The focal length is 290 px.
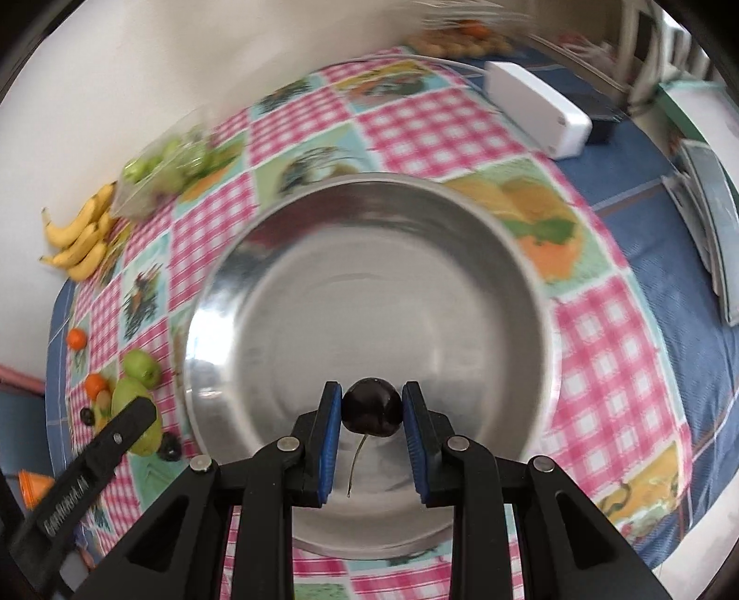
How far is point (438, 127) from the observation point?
225 millimetres

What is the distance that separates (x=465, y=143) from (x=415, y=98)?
0.306 ft

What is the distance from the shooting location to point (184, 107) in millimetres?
305

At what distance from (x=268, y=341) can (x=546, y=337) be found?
0.575 feet

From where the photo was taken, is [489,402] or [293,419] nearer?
[489,402]

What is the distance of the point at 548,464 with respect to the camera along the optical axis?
58 mm

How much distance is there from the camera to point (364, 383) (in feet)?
0.375

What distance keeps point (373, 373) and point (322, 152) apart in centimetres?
20.9

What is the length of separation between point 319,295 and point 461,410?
0.390ft

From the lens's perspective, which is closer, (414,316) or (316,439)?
(316,439)

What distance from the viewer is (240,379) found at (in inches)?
7.41

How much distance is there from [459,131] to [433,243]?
129 millimetres

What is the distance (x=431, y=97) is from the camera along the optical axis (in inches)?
9.56

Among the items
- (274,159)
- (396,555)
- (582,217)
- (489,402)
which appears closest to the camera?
(396,555)

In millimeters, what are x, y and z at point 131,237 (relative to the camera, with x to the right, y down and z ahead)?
(-366, -103, 322)

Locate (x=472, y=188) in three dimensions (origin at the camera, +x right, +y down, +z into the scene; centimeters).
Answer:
(7.7, -8.5, 19.4)

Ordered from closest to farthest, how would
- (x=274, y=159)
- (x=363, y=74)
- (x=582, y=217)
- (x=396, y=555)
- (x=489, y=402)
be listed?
(x=396, y=555), (x=489, y=402), (x=582, y=217), (x=274, y=159), (x=363, y=74)

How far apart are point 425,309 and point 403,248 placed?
44mm

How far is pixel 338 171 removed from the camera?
23.3cm

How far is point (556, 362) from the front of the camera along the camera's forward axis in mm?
113

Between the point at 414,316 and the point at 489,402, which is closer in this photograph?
the point at 489,402

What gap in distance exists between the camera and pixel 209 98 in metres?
0.313

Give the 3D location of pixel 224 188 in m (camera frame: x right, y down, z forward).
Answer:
(-0.161, -0.127, 0.273)
